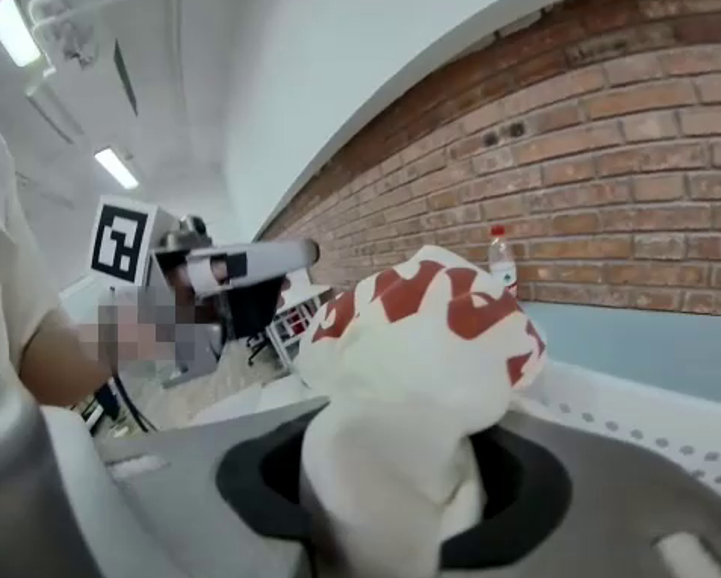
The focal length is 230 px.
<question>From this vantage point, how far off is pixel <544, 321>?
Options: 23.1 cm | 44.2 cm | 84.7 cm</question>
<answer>44.2 cm</answer>
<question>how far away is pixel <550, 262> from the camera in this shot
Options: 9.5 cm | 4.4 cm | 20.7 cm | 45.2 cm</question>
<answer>45.2 cm</answer>
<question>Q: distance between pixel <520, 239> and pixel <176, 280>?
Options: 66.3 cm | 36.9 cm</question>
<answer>66.3 cm</answer>
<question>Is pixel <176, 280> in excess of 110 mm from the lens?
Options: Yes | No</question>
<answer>Yes</answer>
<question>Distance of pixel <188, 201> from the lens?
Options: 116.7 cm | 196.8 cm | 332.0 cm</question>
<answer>332.0 cm</answer>
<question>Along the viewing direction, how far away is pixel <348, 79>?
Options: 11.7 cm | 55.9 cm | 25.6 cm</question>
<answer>55.9 cm</answer>
